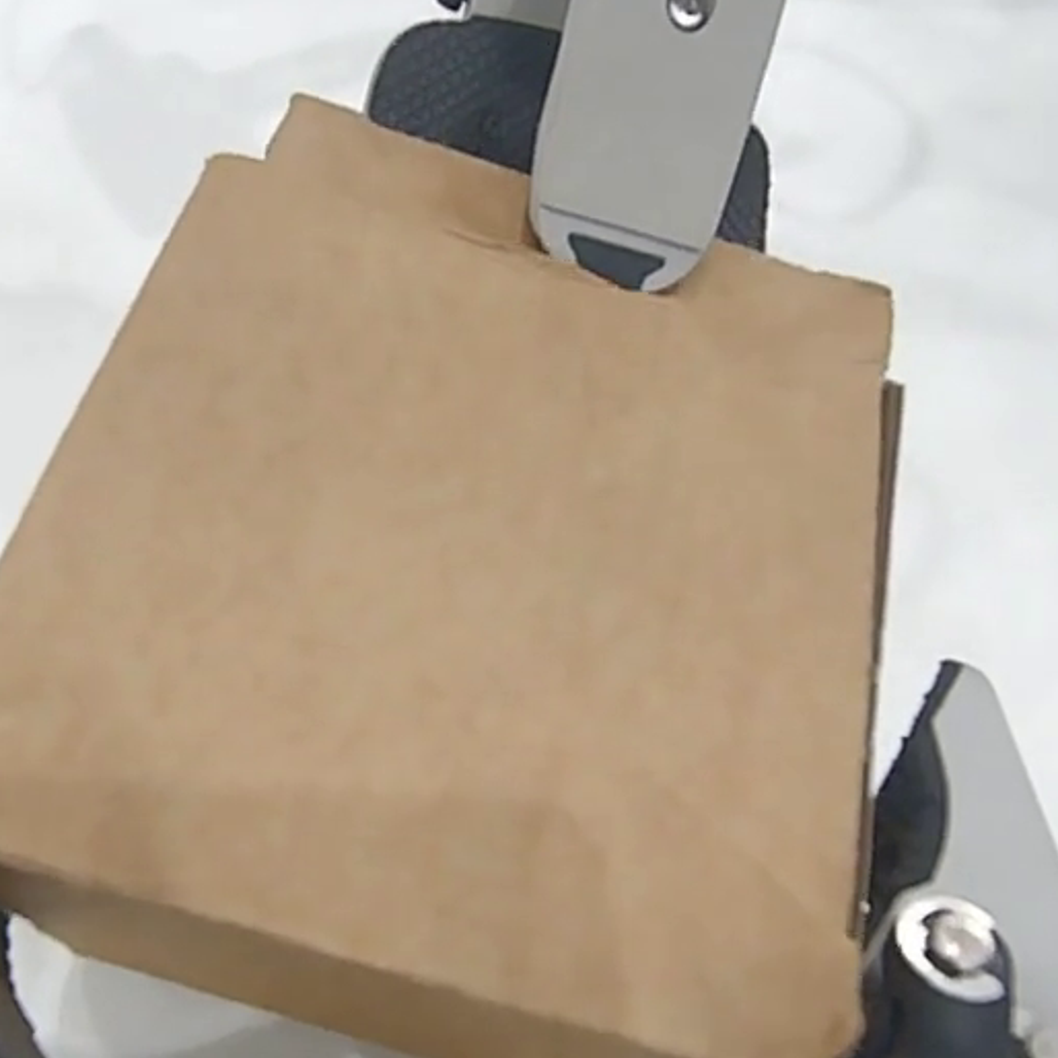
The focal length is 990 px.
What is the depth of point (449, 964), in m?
0.074
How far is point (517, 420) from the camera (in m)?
0.099
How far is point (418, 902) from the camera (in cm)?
7.6
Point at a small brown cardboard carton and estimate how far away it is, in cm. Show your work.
Position in the image: (414, 661)
Endpoints: (44, 476), (867, 748)
Size in the image = √((867 − 44)² + (748 − 476)²) = 867 px
Real size ≈ 7.9 cm
Depth = focal length × real size ÷ size in the image = 990 × 7.9 ÷ 867 = 9.0 cm
